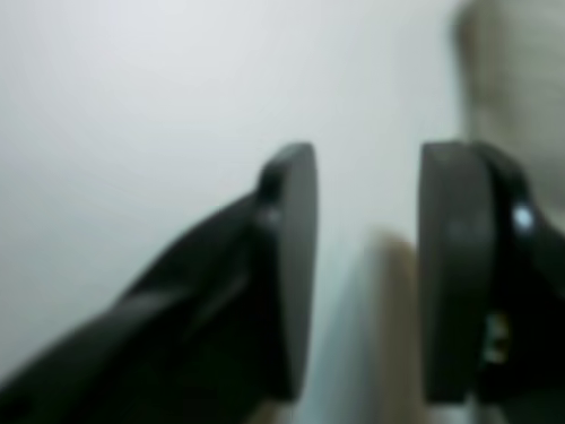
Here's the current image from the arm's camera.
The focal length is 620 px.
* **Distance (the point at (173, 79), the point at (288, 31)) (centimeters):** 2.7
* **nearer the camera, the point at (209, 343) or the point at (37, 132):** point at (209, 343)
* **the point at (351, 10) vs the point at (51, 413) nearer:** point at (51, 413)
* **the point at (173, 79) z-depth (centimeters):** 13.3
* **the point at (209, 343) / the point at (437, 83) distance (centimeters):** 8.8
